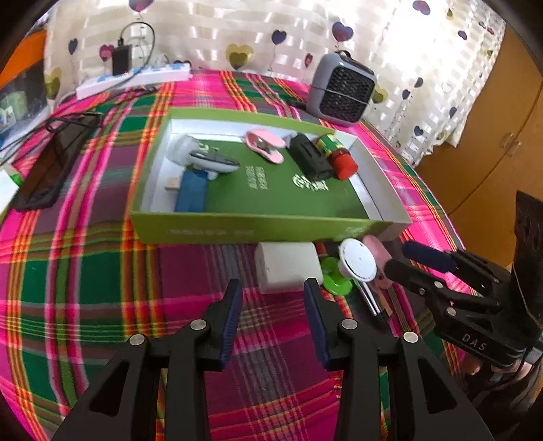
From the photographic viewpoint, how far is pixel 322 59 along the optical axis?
24.9 cm

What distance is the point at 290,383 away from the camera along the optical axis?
0.11 m

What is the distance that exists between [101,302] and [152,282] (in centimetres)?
4.2

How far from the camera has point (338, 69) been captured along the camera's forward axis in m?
0.25

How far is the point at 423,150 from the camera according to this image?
72.9 cm

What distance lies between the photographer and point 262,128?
0.22 m

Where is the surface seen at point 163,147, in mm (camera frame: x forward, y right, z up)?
(172, -105, 81)

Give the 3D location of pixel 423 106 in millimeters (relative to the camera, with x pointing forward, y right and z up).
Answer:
(590, 642, 528)

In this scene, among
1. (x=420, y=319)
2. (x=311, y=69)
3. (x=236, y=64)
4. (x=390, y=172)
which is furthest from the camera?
(x=311, y=69)

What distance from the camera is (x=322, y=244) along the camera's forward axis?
17.2 centimetres

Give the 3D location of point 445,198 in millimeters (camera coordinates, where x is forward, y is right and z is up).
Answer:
(752, 855, 156)

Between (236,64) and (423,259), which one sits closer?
(423,259)

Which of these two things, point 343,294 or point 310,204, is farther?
point 310,204

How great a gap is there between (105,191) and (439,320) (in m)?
0.27

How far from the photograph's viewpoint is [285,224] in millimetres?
137

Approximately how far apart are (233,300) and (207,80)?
437mm

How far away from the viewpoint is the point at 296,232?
0.15m

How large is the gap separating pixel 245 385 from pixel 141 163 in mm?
205

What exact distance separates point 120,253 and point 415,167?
116.7 cm

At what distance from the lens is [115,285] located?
10.7 cm

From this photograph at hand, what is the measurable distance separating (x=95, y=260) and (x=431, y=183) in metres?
1.19

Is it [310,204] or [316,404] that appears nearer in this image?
[316,404]

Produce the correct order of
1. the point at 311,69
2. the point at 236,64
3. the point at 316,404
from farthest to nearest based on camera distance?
the point at 311,69 > the point at 236,64 > the point at 316,404
